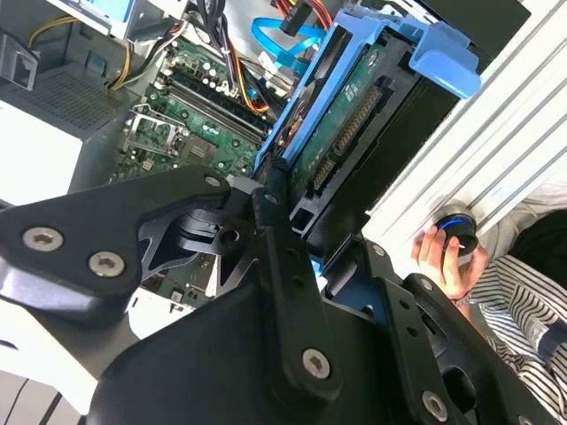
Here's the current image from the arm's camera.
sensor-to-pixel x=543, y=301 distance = 26.7 in
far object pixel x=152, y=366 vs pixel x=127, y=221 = pixel x=127, y=221
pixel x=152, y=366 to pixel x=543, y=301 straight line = 32.7 in
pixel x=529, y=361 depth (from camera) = 27.6 in
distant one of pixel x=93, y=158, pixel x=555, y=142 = pixel x=555, y=142
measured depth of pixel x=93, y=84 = 16.3 in
